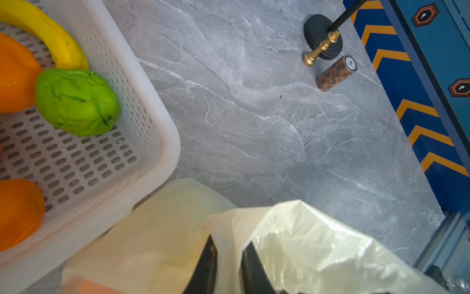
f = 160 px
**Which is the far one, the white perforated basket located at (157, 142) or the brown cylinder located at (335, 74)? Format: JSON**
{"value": "brown cylinder"}

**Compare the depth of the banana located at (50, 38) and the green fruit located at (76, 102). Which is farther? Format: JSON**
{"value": "banana"}

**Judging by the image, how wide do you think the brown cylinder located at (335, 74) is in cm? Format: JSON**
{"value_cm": 3.7}

